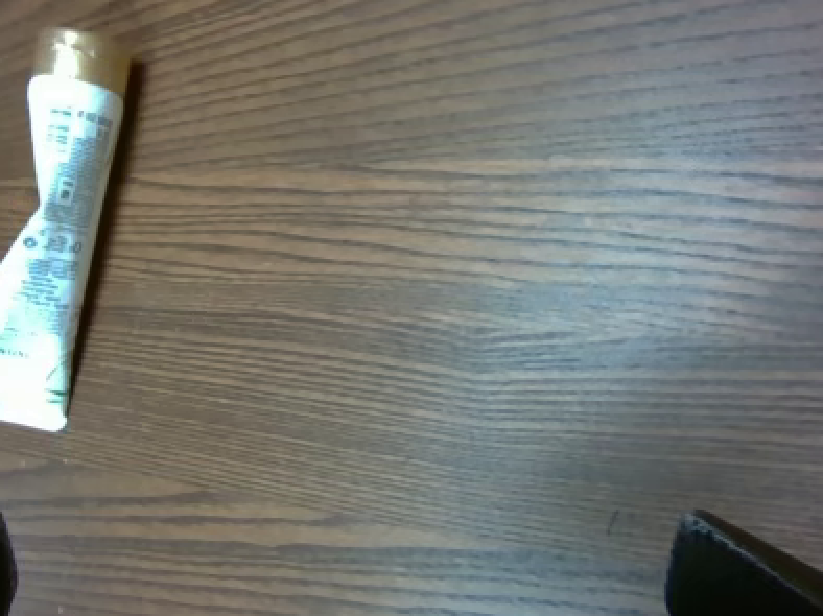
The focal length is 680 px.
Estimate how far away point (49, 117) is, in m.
0.335
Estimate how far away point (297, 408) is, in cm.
32.5
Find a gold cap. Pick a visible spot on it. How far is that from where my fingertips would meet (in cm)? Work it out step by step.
Where the fingertips would meet: at (334, 546), depth ≈ 9.5 cm
Gold cap: at (76, 53), depth ≈ 33.7 cm
Forward = object depth − fingertip depth = 33.7 − 9.5 = 24.2 cm
Right of the fingertips ≈ -13.0 cm
Down from the fingertips ≈ -15.7 cm
Distance = √(forward² + right² + down²) = √(24.2² + (-13.0)² + (-15.7)²) = 31.6 cm
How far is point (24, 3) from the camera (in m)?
0.415
